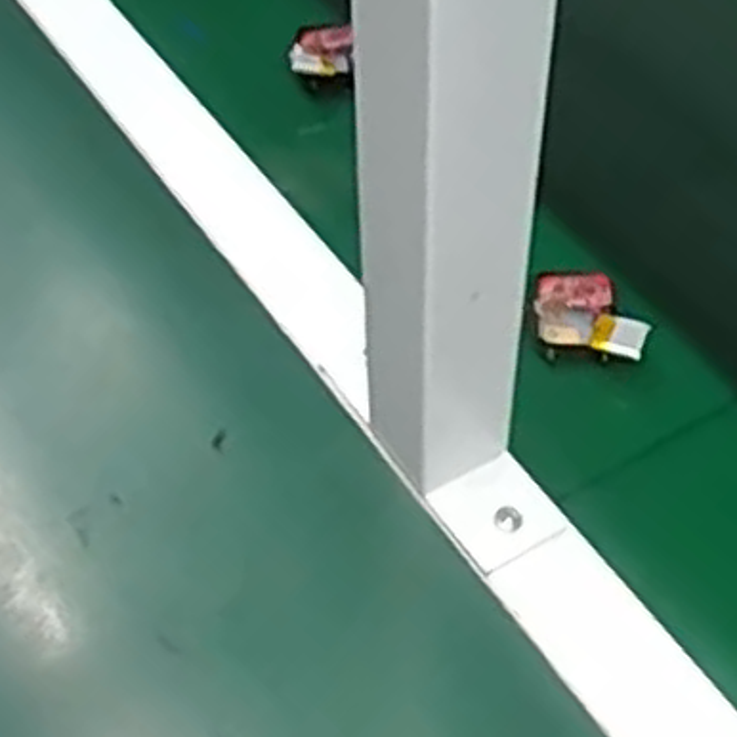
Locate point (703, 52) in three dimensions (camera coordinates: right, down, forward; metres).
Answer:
(0.209, -0.196, 0.760)

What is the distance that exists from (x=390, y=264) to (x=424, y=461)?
0.090m

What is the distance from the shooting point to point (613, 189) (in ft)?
2.686

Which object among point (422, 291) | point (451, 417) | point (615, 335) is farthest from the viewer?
point (615, 335)

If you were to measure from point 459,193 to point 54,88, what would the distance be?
1.043 ft

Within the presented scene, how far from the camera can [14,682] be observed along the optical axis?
407mm

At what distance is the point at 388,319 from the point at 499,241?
1.92 inches

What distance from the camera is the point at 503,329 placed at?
0.403 metres

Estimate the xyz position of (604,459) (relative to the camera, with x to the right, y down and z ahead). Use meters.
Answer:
(0.092, 0.035, 0.467)

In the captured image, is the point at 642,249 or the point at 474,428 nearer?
the point at 474,428

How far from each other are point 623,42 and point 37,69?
0.367 meters

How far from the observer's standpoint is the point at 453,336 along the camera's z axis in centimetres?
39.3

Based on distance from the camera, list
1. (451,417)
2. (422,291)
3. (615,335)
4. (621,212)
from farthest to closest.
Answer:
(621,212) > (615,335) > (451,417) > (422,291)

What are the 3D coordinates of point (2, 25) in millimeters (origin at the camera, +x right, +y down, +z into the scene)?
(-182, -170, 616)

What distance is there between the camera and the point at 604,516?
1.477 ft

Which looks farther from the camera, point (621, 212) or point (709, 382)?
point (621, 212)

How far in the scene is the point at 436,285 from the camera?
0.370 meters

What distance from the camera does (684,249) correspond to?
835 mm

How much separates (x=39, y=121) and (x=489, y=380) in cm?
28.7

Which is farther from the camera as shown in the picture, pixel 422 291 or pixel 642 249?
pixel 642 249

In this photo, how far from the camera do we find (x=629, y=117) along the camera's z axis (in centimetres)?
78.7

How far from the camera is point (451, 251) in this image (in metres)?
0.361

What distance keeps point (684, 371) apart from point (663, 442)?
0.037 metres
